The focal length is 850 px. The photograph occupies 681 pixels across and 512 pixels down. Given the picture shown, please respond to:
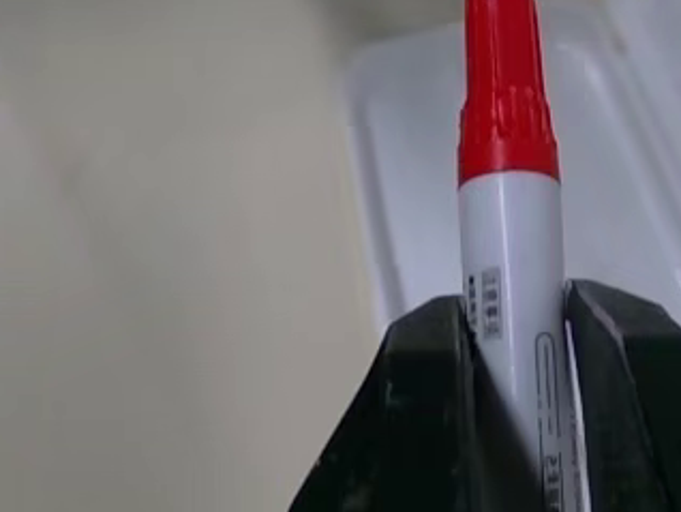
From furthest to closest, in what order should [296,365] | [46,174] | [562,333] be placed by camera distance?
[46,174], [296,365], [562,333]

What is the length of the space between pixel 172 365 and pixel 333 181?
0.072 m

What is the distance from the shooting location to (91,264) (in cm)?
26.8

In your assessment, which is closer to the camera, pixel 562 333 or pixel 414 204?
pixel 562 333

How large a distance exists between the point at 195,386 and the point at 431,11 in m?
0.151

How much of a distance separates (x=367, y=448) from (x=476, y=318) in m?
0.031

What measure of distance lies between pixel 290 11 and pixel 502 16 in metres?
0.206

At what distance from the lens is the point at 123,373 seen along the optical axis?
0.246 meters

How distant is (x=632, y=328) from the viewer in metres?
0.079

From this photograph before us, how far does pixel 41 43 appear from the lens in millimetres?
328

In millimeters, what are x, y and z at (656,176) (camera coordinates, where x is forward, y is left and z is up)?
(232, -90, 23)

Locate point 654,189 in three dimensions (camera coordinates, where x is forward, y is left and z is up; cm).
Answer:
(23.2, -8.9, 1.9)

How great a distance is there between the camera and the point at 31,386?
0.824 ft

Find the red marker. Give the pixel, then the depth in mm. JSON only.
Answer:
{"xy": [504, 176], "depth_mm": 101}

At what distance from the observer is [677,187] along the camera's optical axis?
225mm

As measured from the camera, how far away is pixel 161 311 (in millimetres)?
253

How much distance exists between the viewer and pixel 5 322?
0.869 feet

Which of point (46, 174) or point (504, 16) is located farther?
point (46, 174)
